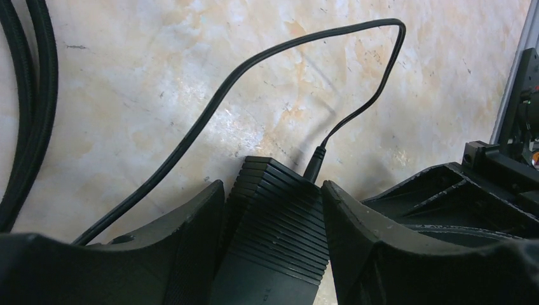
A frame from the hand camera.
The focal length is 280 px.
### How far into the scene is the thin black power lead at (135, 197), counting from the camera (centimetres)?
13.2 cm.

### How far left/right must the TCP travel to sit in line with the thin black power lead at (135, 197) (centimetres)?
6.7 cm to the left.

